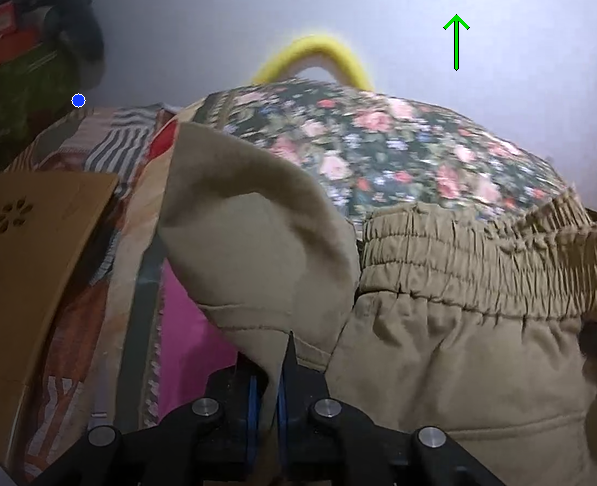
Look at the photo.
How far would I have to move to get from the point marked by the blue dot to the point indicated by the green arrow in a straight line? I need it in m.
1.604
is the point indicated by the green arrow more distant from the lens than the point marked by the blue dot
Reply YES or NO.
NO
